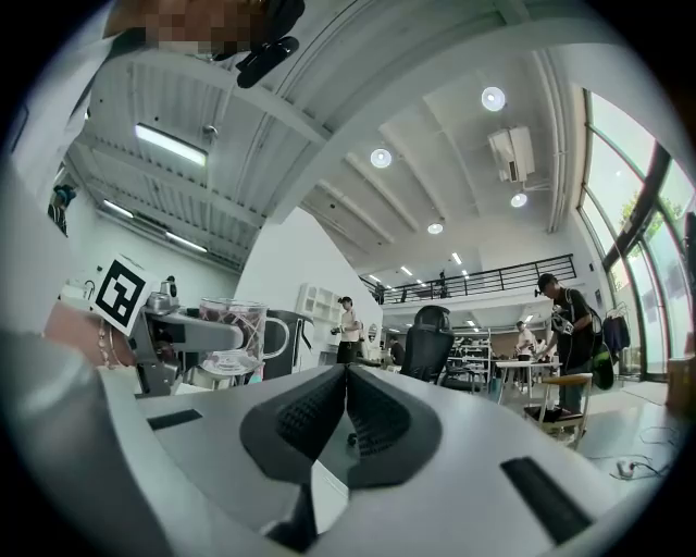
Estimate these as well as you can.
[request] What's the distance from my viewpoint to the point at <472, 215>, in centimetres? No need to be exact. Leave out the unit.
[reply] 534
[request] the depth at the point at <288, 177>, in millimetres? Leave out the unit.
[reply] 1748
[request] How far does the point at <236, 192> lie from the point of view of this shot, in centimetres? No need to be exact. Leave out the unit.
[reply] 203
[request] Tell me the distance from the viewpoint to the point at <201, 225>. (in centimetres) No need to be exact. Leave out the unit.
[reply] 294
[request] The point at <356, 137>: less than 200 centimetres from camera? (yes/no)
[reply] yes
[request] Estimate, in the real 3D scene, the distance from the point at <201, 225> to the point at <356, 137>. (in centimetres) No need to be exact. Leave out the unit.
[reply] 397
